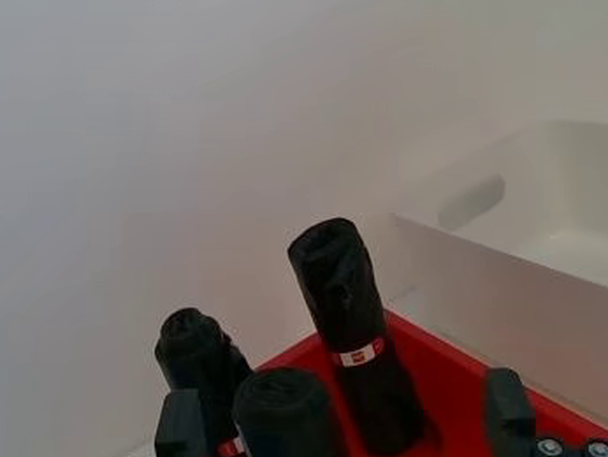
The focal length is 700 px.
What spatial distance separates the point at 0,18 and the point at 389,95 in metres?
0.308

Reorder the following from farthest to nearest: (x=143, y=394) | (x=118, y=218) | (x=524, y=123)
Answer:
(x=524, y=123)
(x=143, y=394)
(x=118, y=218)

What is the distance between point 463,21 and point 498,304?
276mm

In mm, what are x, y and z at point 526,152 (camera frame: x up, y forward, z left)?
(69, 611, -198)

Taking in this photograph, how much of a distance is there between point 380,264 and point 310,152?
0.420 feet

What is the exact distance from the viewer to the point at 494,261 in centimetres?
43.9

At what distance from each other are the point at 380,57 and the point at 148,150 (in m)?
0.211

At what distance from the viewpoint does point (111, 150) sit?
0.486 m

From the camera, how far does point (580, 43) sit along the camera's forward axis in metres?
0.682

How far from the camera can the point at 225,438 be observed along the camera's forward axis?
378mm

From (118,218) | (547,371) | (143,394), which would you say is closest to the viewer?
(547,371)

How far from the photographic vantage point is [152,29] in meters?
0.479

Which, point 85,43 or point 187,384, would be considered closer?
point 187,384

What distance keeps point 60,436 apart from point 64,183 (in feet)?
0.617

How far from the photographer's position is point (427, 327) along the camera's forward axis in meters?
0.568

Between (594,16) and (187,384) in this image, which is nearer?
(187,384)

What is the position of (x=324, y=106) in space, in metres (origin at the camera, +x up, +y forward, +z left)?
(0.100, 0.559, -0.017)

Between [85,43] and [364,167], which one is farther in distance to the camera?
[364,167]

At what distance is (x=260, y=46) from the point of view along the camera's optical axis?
0.521 m

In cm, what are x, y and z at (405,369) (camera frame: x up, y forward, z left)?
(-9.0, 45.3, -6.5)

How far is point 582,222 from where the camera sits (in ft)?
2.019

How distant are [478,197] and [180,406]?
46.6 cm

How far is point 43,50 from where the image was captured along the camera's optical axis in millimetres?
449
